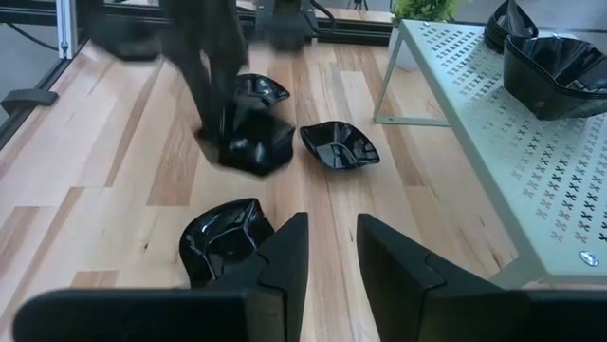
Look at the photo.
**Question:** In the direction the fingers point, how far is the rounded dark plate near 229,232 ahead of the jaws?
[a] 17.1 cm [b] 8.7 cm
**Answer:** a

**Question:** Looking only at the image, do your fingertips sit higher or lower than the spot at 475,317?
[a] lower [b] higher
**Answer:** b

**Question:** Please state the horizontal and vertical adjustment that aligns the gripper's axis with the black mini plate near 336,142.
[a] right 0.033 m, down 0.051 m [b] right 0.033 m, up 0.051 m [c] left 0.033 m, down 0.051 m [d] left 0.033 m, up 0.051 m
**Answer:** a

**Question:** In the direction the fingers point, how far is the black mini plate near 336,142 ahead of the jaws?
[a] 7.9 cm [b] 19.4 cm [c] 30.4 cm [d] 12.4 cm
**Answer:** c

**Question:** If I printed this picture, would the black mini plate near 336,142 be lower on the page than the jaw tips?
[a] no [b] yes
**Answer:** a

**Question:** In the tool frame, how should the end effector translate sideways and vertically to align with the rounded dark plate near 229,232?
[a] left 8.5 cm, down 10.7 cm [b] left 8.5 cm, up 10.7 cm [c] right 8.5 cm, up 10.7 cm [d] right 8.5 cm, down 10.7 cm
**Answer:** a

